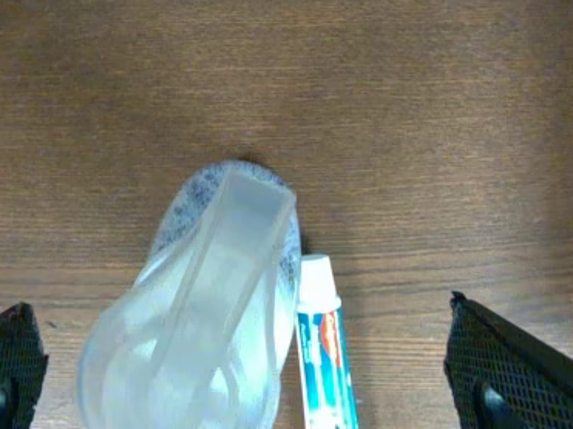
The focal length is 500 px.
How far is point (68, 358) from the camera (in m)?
0.252
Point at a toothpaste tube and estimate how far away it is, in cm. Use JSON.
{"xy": [320, 338], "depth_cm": 22.2}
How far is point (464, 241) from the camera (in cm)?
24.1
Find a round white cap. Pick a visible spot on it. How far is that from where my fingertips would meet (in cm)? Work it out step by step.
Where the fingertips would meet: pixel (243, 329), depth ≈ 9.5 cm
Round white cap: pixel (317, 287), depth ≈ 22.4 cm
Forward = object depth - fingertip depth = 22.4 - 9.5 = 12.9 cm
Right of the fingertips ≈ 3.2 cm
Down from the fingertips ≈ 2.7 cm
Total distance = sqrt(forward^2 + right^2 + down^2) = sqrt(12.9^2 + 3.2^2 + 2.7^2) = 13.6 cm
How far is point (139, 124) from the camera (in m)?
0.256
